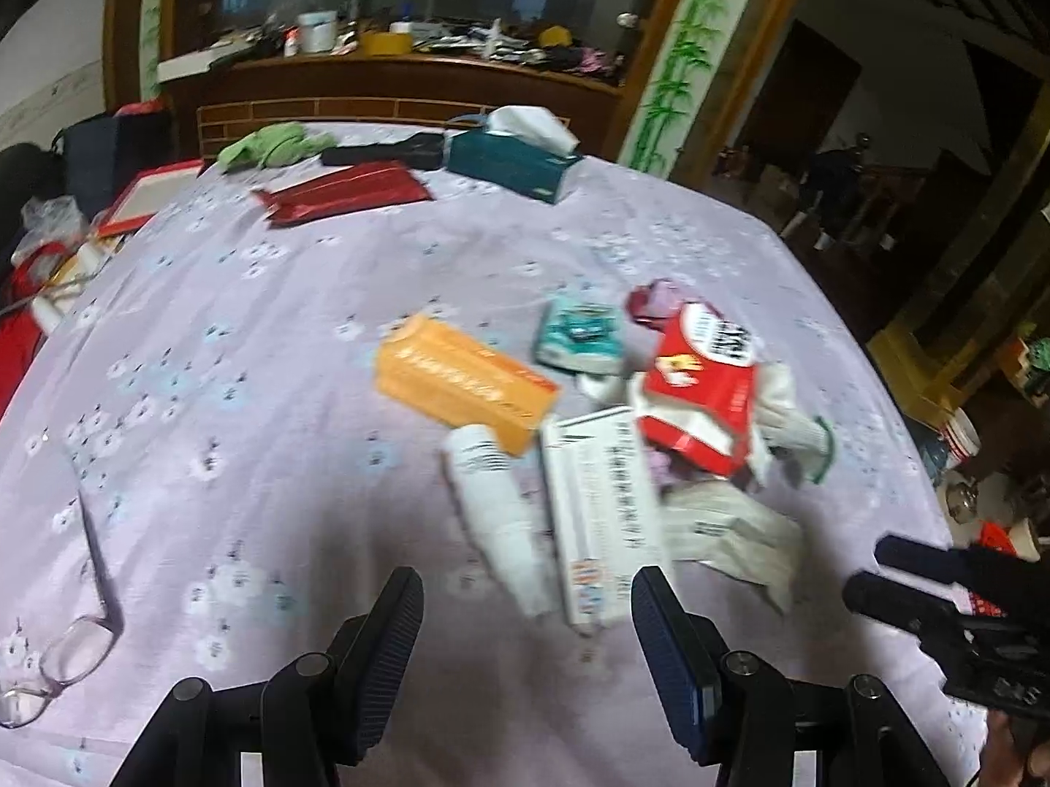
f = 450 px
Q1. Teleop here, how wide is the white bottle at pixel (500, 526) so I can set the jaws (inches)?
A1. approximately 1.2 inches

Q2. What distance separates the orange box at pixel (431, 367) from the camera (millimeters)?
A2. approximately 249 millimeters

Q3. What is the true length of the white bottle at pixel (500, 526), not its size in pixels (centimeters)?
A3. approximately 9.7 centimeters

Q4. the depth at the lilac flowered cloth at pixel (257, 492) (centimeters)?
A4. approximately 20.5 centimeters

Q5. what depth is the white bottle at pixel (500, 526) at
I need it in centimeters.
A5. approximately 20.5 centimeters

